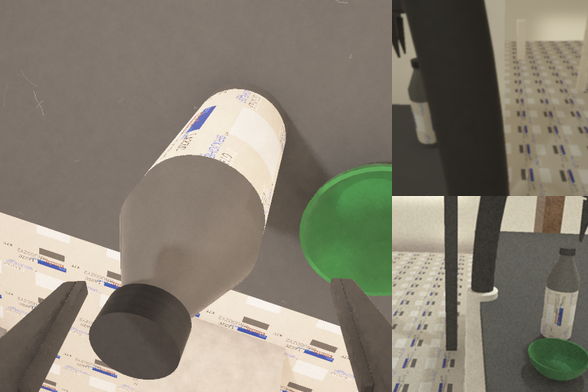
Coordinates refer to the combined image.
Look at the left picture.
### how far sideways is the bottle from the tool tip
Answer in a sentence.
Measured sideways from the fingers, the position of the bottle is 0.010 metres left.

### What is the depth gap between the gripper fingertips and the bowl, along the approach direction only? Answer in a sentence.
The gripper's remaining advance to be level with the bowl is 0.183 metres.

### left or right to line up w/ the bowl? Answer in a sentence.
In this image, the bowl sits on the gripper's right.

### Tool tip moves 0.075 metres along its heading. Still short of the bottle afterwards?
no

